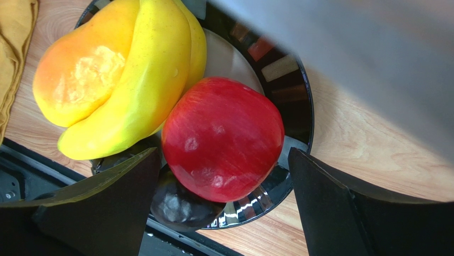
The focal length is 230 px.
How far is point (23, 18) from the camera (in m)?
0.224
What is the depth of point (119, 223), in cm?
9.4
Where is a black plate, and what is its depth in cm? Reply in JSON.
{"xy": [305, 112], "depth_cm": 15.9}
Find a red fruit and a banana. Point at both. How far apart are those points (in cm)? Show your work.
Red fruit: pixel (223, 122), depth ≈ 12.5 cm
Banana: pixel (149, 80), depth ≈ 12.6 cm
Difference across the image ≈ 4.7 cm
Depth difference = 12.6 - 12.5 = 0.1 cm
Straight-line distance = sqrt(difference across the image^2 + depth difference^2) = sqrt(4.7^2 + 0.1^2) = 4.7 cm
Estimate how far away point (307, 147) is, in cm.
16.6
